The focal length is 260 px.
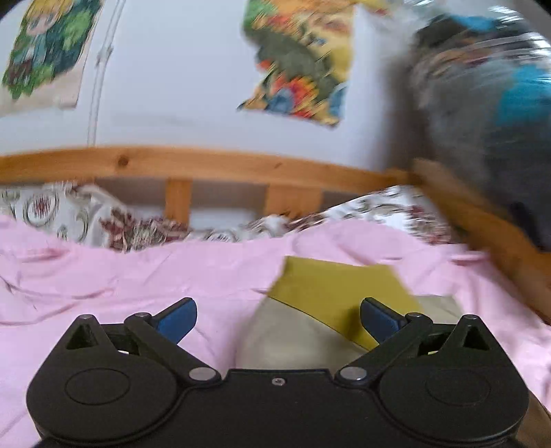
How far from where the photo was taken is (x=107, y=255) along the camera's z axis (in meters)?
0.336

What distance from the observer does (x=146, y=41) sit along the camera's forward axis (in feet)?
1.181

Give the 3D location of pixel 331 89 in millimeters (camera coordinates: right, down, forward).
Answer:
(120, -336, 518)

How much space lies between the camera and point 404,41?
1.624ft

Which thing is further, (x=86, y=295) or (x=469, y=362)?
(x=86, y=295)

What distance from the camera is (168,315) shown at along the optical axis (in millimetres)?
107

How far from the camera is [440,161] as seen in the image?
19.36 inches

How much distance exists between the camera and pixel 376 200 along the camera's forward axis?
46.4 cm

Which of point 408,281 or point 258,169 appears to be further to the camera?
point 258,169

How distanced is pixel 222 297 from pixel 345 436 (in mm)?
293

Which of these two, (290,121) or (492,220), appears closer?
(492,220)

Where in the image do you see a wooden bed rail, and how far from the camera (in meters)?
[214,169], 0.446 meters

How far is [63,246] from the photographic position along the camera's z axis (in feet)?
0.960

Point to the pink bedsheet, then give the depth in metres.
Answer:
(121, 276), 0.311 metres

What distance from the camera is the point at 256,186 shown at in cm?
50.2

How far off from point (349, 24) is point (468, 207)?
0.512 m

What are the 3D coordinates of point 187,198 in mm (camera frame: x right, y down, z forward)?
(-169, -69, 453)

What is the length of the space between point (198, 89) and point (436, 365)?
546 millimetres

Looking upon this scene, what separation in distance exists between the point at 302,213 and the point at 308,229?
3.36 inches
